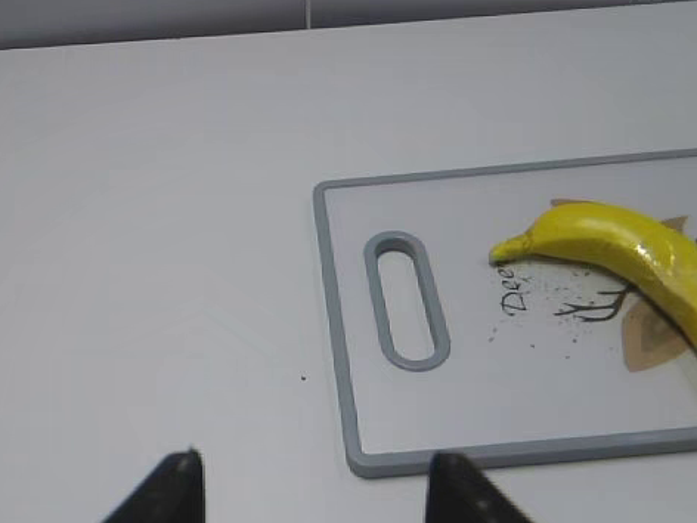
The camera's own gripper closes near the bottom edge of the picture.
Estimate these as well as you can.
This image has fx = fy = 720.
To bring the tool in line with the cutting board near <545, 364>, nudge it right.
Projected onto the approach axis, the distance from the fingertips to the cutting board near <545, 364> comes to 26.7 centimetres.
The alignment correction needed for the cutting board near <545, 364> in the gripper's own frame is 13.1 centimetres right and 9.4 centimetres down.
